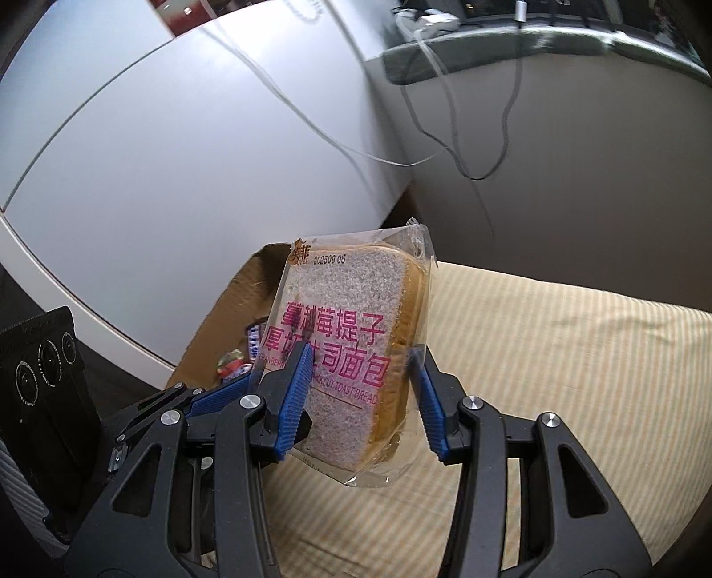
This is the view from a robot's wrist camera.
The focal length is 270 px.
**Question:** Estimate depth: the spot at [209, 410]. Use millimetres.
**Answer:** 123 millimetres

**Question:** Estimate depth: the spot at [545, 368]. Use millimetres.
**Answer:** 171 millimetres

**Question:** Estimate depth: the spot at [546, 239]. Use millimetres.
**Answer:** 518 millimetres

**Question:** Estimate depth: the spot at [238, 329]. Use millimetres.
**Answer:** 342 millimetres

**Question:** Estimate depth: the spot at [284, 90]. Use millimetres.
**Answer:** 343 millimetres

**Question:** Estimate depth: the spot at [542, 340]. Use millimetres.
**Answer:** 186 millimetres

